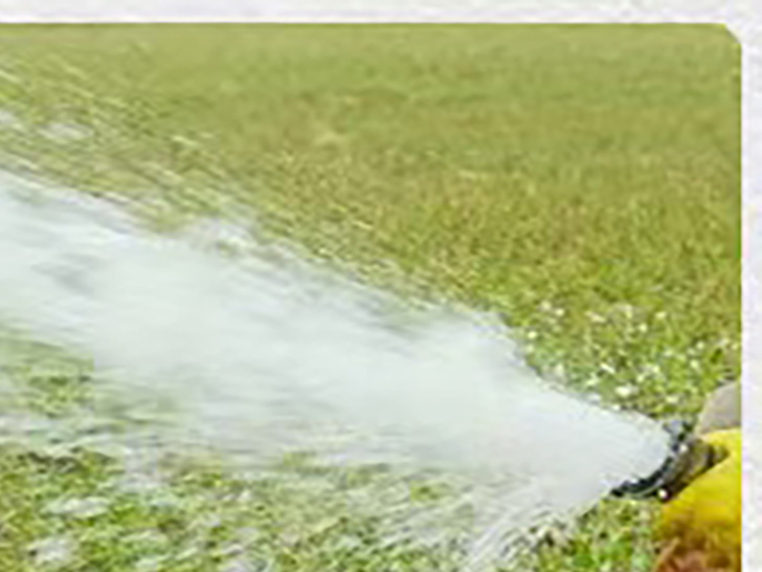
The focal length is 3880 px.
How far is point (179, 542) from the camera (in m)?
5.99
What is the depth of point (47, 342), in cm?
486.5
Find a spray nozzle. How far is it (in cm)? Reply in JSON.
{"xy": [672, 465], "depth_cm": 481.0}
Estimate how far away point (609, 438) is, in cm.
485.6
